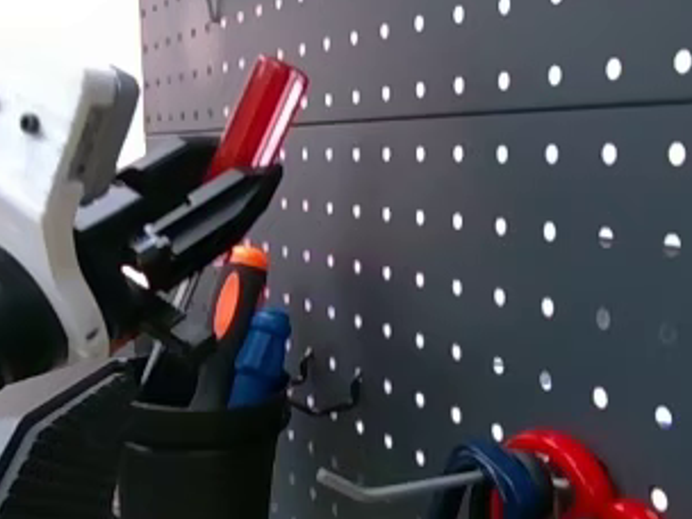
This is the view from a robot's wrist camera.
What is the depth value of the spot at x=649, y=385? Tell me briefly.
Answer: The spot at x=649, y=385 has a depth from the camera of 9.3 in.
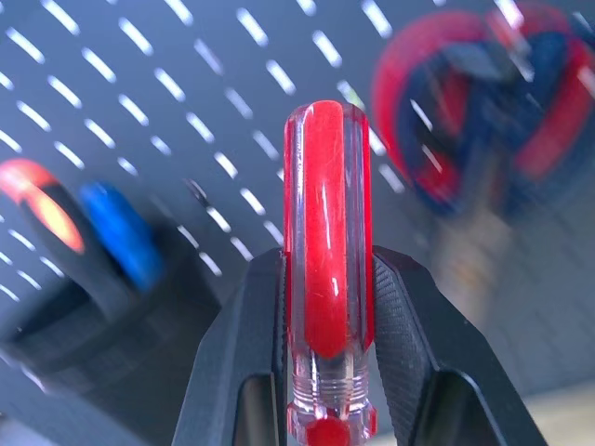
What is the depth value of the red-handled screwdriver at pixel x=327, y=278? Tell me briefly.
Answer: The red-handled screwdriver at pixel x=327, y=278 has a depth from the camera of 3.4 in.
